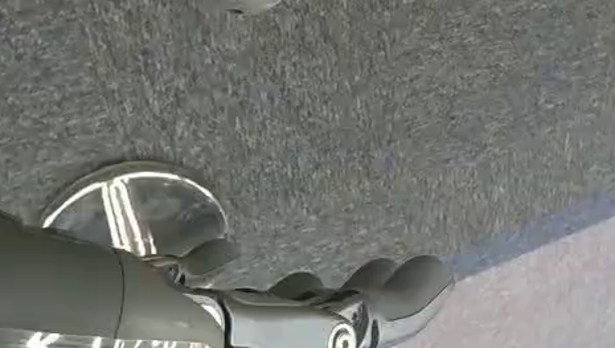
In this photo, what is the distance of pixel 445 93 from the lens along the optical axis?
1.189 m

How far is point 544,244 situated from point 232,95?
108.2 centimetres

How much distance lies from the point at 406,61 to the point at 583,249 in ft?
3.280

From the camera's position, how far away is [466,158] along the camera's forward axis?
1.318 meters

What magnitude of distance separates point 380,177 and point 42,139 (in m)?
0.672

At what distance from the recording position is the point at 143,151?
0.967m

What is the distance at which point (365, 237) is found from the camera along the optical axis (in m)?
1.313

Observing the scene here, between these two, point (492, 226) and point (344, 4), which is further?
point (492, 226)

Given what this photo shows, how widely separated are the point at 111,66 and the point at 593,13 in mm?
1032

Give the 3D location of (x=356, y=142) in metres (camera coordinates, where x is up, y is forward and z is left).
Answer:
(0.066, 1.155, -0.098)

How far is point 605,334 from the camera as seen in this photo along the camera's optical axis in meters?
2.098

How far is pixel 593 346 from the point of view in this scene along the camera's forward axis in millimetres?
2105

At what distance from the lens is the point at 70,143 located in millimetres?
904

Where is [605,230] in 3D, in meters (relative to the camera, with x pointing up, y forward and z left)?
(-0.168, 1.734, -0.890)

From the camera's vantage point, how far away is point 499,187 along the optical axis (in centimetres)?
141.9

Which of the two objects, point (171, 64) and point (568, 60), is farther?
point (568, 60)

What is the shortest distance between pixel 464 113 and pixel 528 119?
20.1 centimetres

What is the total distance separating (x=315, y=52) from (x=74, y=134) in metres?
0.427

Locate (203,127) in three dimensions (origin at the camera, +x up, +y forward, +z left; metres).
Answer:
(0.082, 0.992, 0.182)

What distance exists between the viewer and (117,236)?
101.6cm
